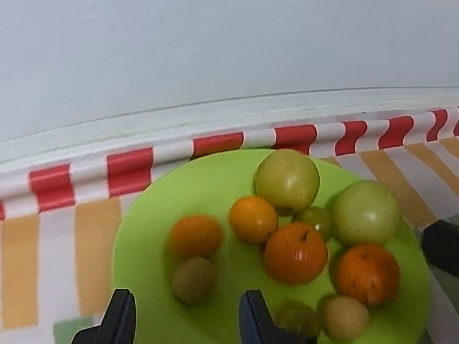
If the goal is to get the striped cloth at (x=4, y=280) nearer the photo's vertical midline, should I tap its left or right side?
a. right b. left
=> b
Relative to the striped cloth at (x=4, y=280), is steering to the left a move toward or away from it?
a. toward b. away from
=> a
